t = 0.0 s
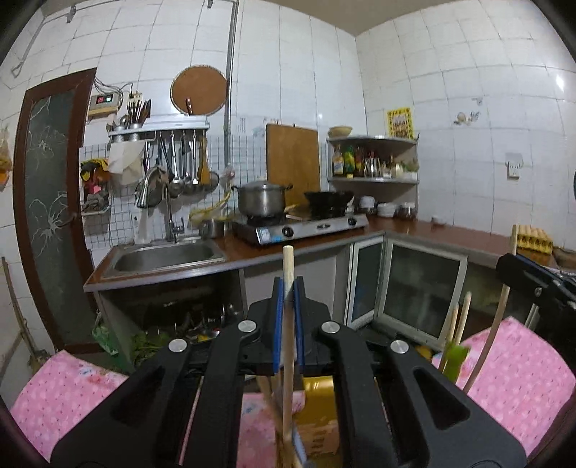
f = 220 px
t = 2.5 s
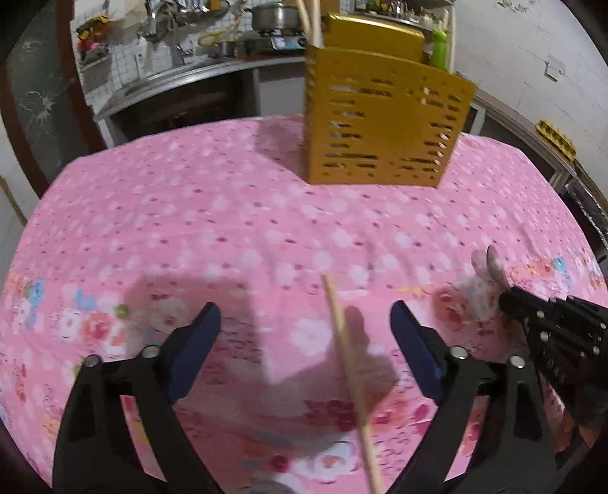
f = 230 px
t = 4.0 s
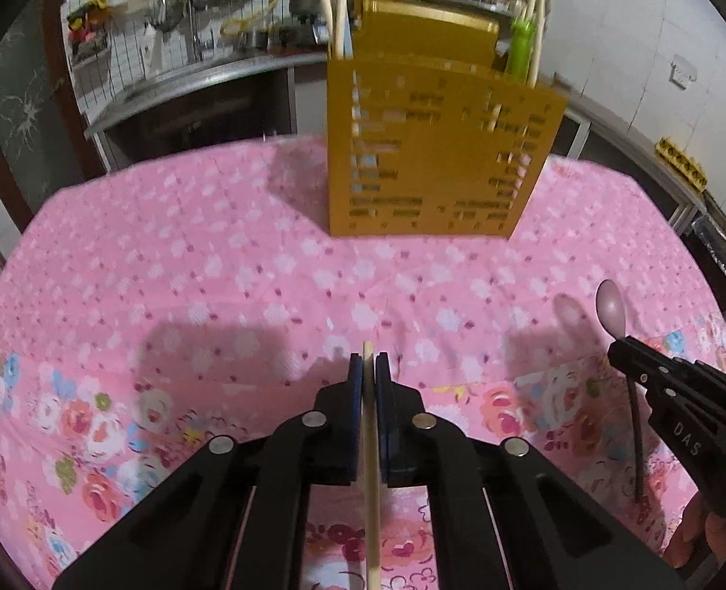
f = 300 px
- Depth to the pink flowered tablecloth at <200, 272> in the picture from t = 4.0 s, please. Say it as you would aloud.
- nineteen centimetres
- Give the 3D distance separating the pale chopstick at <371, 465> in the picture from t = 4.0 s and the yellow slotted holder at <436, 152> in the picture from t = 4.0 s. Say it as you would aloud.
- seventeen centimetres
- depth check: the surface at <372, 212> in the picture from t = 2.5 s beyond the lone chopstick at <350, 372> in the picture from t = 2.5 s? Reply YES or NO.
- YES
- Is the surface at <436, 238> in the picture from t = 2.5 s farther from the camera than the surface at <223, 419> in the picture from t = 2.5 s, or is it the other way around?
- the surface at <436, 238> in the picture from t = 2.5 s
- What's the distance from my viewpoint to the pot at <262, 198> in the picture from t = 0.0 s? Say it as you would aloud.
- one hundred six centimetres
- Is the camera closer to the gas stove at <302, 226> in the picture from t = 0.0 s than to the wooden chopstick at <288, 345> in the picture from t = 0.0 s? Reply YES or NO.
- NO
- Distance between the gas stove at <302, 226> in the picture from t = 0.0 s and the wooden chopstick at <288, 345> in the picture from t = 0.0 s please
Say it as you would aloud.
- ninety-three centimetres
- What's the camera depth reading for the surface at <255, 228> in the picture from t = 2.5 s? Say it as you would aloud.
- eighteen centimetres
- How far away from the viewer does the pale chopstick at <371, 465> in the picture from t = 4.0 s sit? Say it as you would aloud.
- ten centimetres
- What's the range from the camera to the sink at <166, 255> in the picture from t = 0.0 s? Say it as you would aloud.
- eighty-seven centimetres
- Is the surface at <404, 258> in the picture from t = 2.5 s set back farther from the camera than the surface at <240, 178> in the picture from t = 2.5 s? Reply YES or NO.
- NO
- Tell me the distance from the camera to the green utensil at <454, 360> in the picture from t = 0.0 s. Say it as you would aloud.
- eleven centimetres
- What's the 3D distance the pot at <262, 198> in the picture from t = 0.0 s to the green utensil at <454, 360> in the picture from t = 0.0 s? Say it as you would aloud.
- one hundred one centimetres
